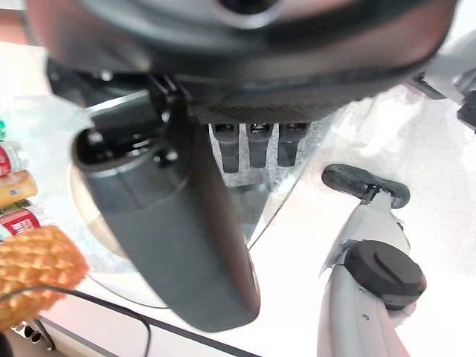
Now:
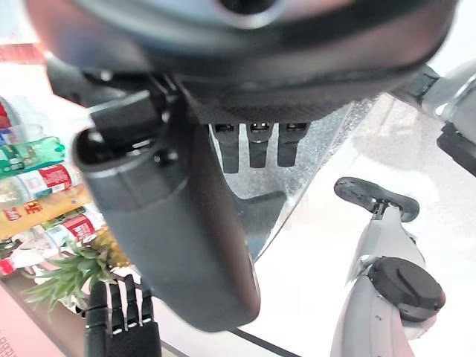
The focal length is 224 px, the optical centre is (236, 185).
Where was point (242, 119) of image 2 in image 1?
on the gripper
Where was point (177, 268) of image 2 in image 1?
on the gripper
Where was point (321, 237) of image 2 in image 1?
[308, 232]
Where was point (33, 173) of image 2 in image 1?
out of view
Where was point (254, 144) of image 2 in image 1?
on the gripper
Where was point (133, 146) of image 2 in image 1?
on the gripper
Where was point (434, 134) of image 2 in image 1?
[423, 114]
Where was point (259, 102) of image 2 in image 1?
on the gripper
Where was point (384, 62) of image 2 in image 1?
on the gripper
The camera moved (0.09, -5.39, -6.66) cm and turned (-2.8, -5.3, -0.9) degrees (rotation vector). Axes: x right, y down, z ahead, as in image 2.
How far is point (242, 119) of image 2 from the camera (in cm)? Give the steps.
Match in image 1: it moves with the camera, so can't triangulate
Depth by eye ≈ 7.7 cm
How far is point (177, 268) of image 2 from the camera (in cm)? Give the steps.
Match in image 1: it moves with the camera, so can't triangulate
Depth by eye ≈ 6.1 cm
